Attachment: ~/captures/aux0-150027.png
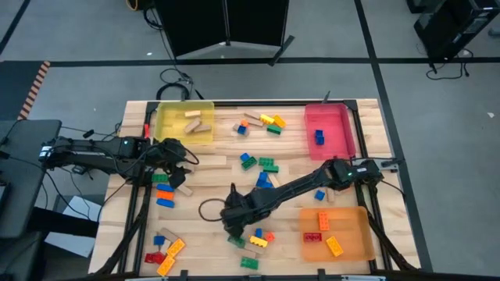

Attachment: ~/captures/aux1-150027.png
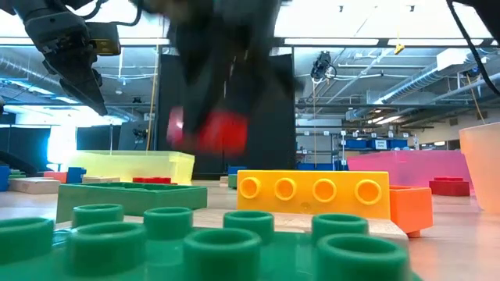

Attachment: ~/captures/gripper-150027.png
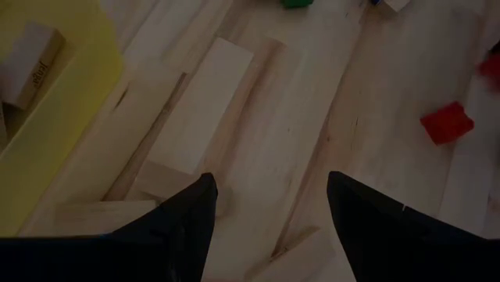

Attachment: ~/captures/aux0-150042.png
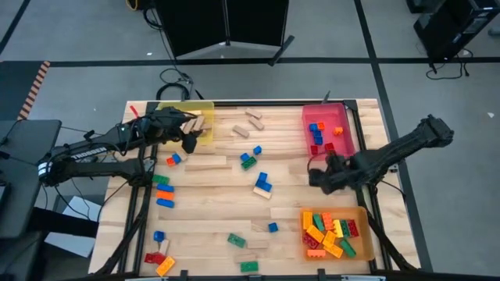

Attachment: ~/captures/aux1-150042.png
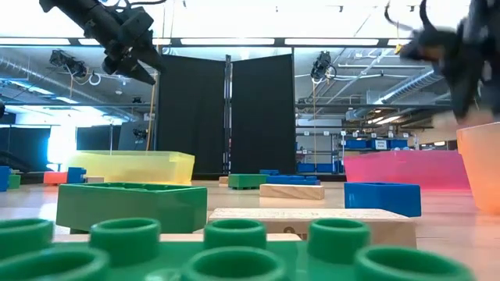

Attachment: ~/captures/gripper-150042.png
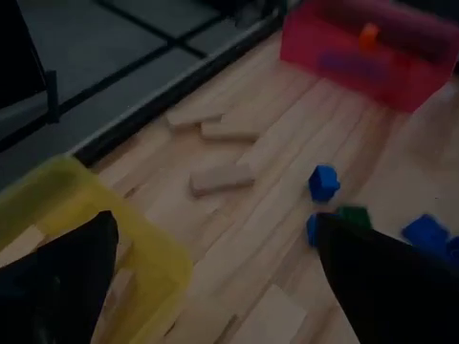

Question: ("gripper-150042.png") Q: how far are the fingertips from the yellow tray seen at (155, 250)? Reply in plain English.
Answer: About 21.1 cm from the yellow tray seen at (155, 250).

